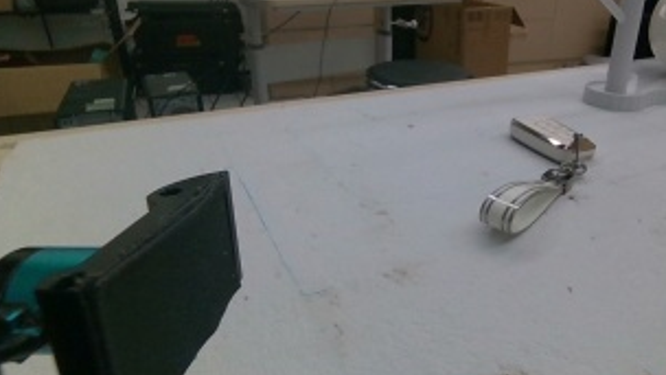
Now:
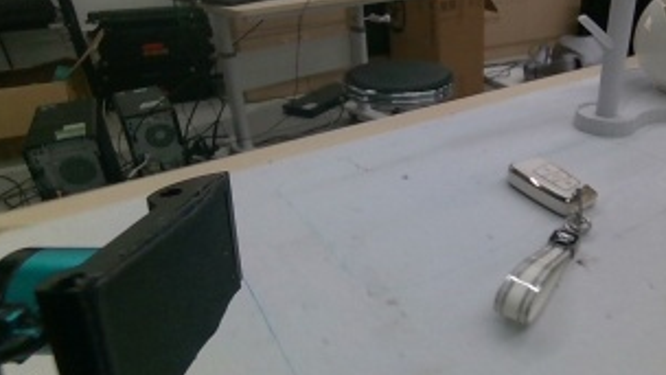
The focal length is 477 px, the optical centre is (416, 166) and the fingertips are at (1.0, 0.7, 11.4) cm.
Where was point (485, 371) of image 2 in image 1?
[464, 268]
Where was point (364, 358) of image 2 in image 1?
[349, 250]
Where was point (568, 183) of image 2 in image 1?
[567, 134]
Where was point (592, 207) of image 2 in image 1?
[590, 158]
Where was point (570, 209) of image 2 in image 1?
[567, 157]
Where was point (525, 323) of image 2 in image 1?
[508, 233]
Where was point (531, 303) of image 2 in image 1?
[512, 216]
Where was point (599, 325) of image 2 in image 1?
[582, 244]
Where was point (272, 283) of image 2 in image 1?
[270, 191]
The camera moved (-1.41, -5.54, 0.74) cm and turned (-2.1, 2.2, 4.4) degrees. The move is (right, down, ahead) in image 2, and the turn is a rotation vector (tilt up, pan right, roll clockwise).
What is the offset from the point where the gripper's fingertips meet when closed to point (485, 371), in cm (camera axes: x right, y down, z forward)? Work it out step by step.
In image 1: (464, 268)
Lens distortion: small
With the camera's turn undone = (464, 268) rotated by (2.1, -2.2, -4.4) degrees = (452, 246)
Disparity in y = 246 - 371 = -125 px
Pixels from centre = 246 - 166 = 80 px
Depth = (focal length * move down - pixels from centre * move ahead) / disparity = (477 * (-5.54) - 80 * 0.74) / (-125) = (-2642.58 - 59.2) / (-125) = -2701.78 / (-125) = 21.6 cm
Right of the camera = (x - centre x) * depth / focal length = (485 - 416) * 21.6 / 477 = 3.1 cm
Down from the camera = (y - centre y) * depth / focal length = (371 - 166) * 21.6 / 477 = 9.3 cm
Offset = (right, down, depth) - fingertips = (3.1, 9.3, 21.6) - (1.0, 0.7, 11.4) = (2.1, 8.6, 10.2) cm
Is that point where the fingertips would close? no
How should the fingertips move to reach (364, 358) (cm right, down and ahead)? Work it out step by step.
In image 1: (349, 250)
Lens distortion: small
With the camera's turn undone = (349, 250) rotated by (2.1, -2.2, -4.4) degrees = (337, 238)
Disparity in y = 238 - 358 = -120 px
Pixels from centre = 238 - 166 = 72 px
Depth = (focal length * move down - pixels from centre * move ahead) / disparity = (477 * (-5.54) - 72 * 0.74) / (-120) = (-2642.58 - 53.28) / (-120) = -2695.86 / (-120) = 22.5 cm
Right of the camera = (x - centre x) * depth / focal length = (364 - 416) * 22.5 / 477 = -2.5 cm
Down from the camera = (y - centre y) * depth / focal length = (358 - 166) * 22.5 / 477 = 9.1 cm
Offset = (right, down, depth) - fingertips = (-2.5, 9.1, 22.5) - (1.0, 0.7, 11.4) = (-3.5, 8.4, 11.1) cm
Is that point where the fingertips would close? no
